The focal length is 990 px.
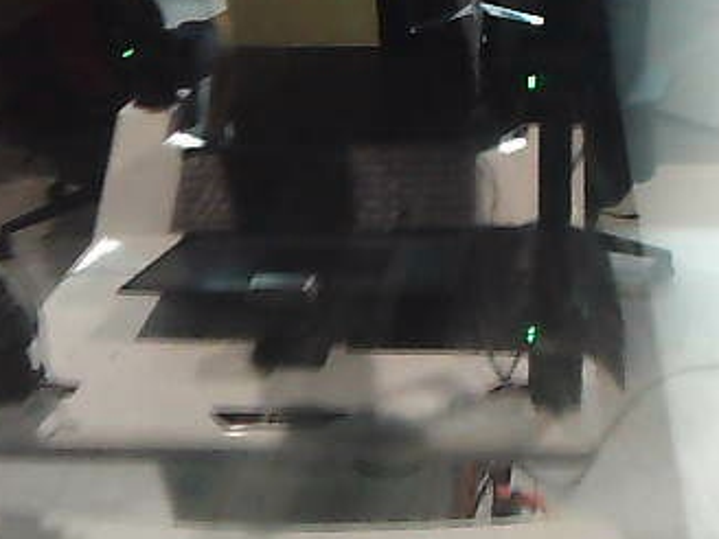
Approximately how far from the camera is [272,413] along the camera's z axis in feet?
3.720

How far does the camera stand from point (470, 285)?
123.6cm

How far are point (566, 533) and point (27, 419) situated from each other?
0.602m

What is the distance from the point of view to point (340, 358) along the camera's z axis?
1.213 m

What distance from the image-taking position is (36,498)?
1098 mm

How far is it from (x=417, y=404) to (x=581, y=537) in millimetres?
240

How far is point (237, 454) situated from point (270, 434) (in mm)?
40

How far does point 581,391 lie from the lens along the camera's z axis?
1112 mm

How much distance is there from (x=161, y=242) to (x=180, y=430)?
0.420 metres

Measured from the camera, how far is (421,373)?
3.835ft

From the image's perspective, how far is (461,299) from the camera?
1212mm

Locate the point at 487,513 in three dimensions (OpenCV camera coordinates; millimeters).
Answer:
(129, 243, 1016)

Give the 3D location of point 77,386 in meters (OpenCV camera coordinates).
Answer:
(-0.318, 0.131, 1.213)

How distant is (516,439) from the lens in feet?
3.486

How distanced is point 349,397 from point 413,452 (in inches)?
4.60

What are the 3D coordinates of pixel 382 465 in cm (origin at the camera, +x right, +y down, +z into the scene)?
(2.5, 20.3, 106.6)

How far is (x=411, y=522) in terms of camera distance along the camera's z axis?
3.332ft

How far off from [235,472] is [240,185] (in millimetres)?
515
